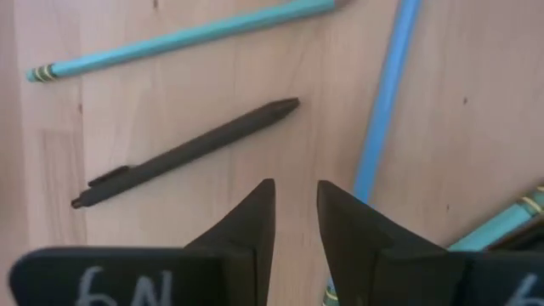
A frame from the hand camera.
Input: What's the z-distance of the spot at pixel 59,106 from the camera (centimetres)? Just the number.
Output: 16.4
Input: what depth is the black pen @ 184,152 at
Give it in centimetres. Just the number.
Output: 14.1
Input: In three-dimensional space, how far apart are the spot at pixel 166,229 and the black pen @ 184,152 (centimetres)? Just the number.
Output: 5.0
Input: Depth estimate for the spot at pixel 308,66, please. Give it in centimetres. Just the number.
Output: 12.8
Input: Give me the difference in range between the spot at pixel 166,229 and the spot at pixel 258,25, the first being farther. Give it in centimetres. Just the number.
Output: 2.8
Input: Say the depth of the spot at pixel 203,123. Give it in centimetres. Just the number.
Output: 14.3
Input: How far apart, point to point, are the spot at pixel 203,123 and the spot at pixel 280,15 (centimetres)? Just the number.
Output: 6.5
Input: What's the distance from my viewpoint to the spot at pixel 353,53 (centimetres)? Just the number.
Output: 12.2
